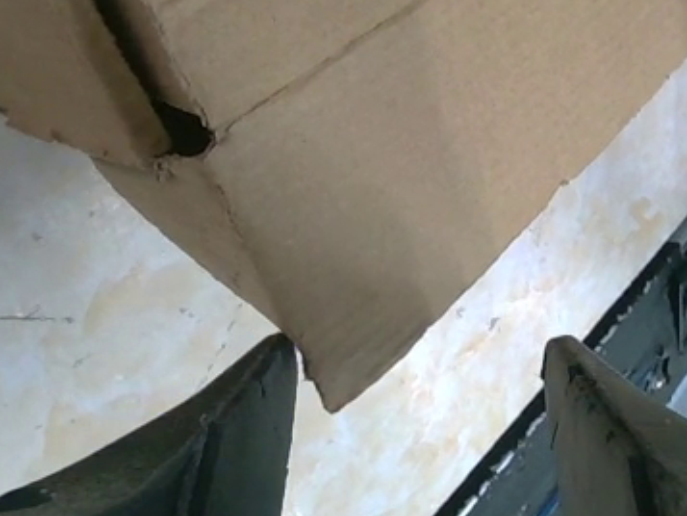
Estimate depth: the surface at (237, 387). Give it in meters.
0.118 m

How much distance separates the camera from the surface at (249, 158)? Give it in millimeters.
114 mm

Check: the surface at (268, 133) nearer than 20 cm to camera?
yes

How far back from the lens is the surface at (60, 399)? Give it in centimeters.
19.0 cm

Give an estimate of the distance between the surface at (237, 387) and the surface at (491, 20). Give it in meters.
0.085 m

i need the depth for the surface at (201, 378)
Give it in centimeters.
21.9 cm

